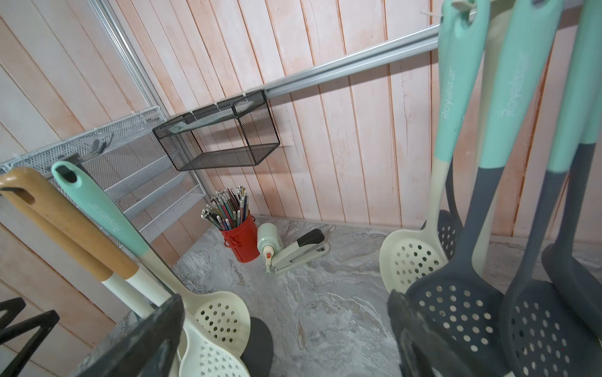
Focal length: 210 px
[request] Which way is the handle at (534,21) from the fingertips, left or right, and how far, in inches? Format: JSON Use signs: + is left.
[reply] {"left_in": -5.2}
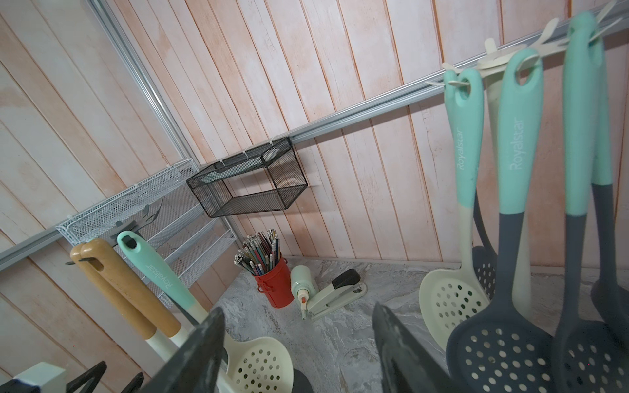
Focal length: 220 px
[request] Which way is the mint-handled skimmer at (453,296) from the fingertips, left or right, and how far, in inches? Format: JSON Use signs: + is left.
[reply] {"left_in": -8.0}
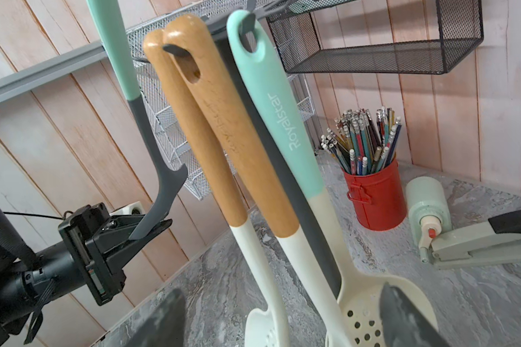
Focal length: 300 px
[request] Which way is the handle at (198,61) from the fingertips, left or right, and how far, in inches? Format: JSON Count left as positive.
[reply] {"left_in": 1.7}
